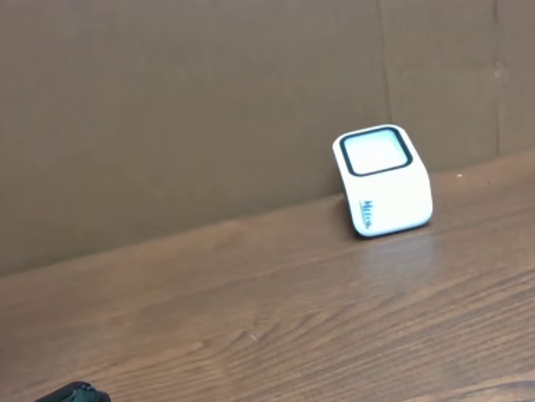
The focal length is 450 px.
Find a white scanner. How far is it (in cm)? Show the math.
Location: (383, 172)
Edges: (345, 189), (424, 168)
Size in the image = √((424 − 345)² + (189 − 168)²) = 82 px
True size ≈ 8.8 cm
Depth = focal length × true size ÷ size in the image = 450 × 8.8 ÷ 82 = 48.3 cm
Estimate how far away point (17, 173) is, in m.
0.60
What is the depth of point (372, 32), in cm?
54.7
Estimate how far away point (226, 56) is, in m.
0.55
